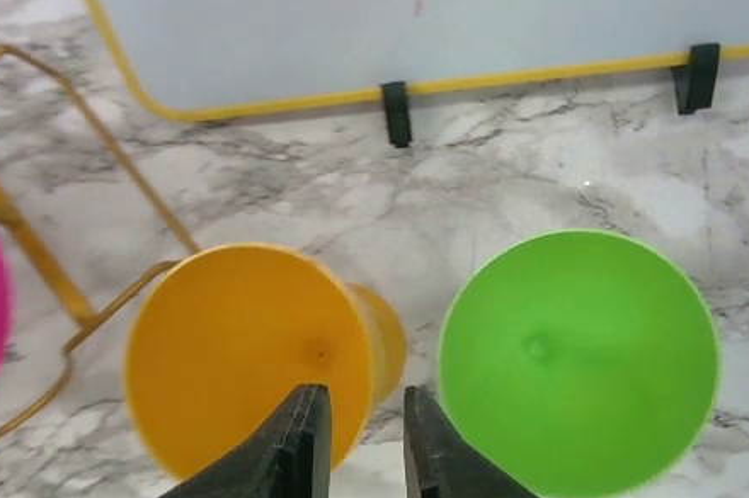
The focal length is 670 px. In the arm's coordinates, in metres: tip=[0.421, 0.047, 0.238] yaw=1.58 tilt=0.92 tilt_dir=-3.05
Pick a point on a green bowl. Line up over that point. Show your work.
Green bowl: pixel (579, 356)
Where the gripper would land: (425, 367)
Error right in the image ≈ 0.069 m
Error up in the image ≈ 0.007 m
Image right, in the arm's axes = (cos(yaw), sin(yaw)) = (cos(1.58), sin(1.58)) = (-0.009, 1.000)
Image up, in the arm's axes = (-sin(yaw), cos(yaw)) = (-1.000, -0.009)
Move = error right × image right + error up × image up = 0.069 × (-0.009, 1.000) + 0.007 × (-1.000, -0.009) = (-0.008, 0.069) m
Target = tip + move = (0.421, 0.047) + (-0.008, 0.069) = (0.413, 0.116) m
Length of the move = √((-0.008)² + 0.069²) = 0.069 m
Lined up to begin with (within 0.02 m)? 0.069 ≥ 0.02, so no
